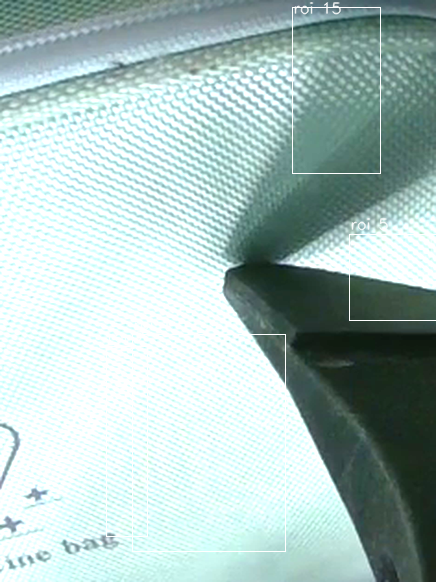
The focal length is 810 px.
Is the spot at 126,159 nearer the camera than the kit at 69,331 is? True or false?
True.
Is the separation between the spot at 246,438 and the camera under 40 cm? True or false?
True.
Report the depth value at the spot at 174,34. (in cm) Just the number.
11.6
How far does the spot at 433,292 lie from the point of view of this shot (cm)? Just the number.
13.4
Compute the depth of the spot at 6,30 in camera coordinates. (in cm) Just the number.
11.7
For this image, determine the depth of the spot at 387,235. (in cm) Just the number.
15.6
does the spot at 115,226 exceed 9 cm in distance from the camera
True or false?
True.
